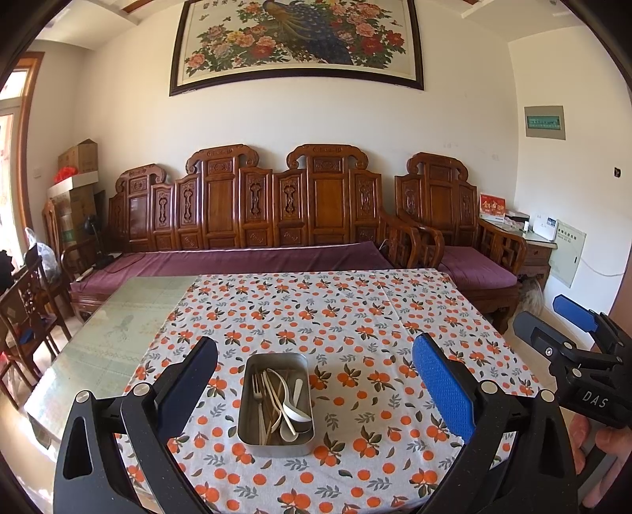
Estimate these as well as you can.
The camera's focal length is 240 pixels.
The spot at (x=288, y=192) and the spot at (x=497, y=191): distance?
A. 3.28 m
B. 1.73 m
Answer: B
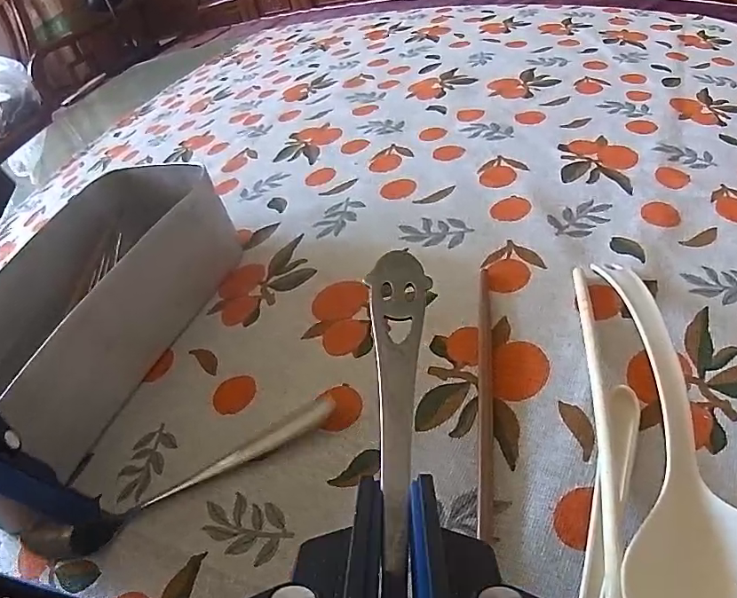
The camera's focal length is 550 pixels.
The spot at (x=76, y=90) and the spot at (x=628, y=163): distance?
A. 1.88 m
B. 1.02 m
Answer: A
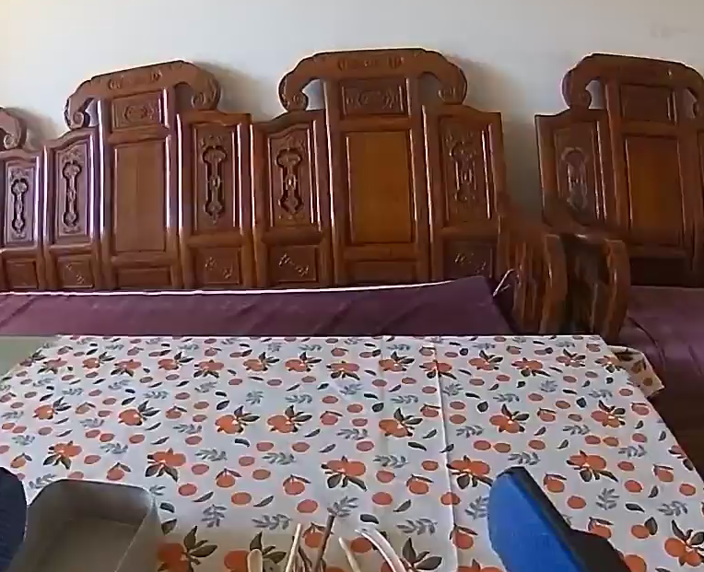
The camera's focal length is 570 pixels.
The spot at (x=644, y=485) and the spot at (x=649, y=47): distance?
A. 0.76 m
B. 2.65 m
C. 0.40 m
D. 1.42 m
Answer: D
